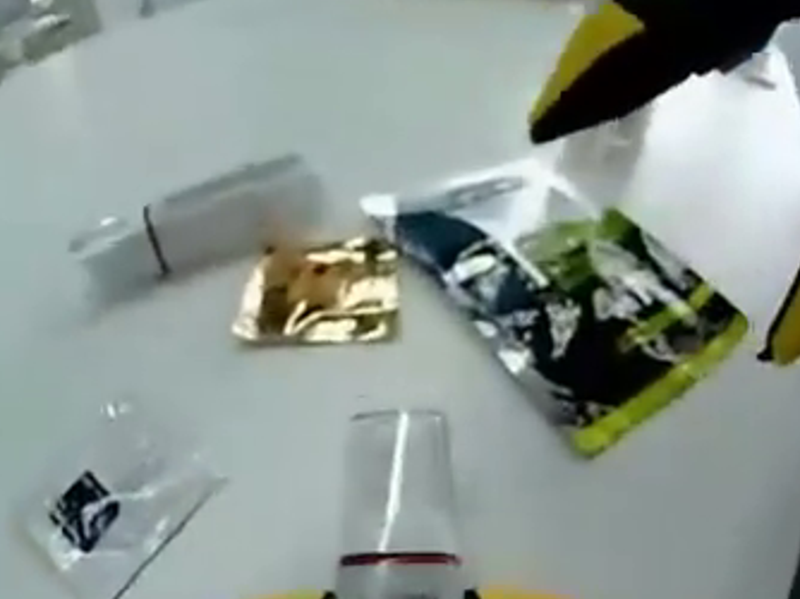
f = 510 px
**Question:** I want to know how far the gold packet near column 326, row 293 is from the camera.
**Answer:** 20.3 centimeters

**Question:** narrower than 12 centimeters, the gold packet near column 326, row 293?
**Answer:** yes

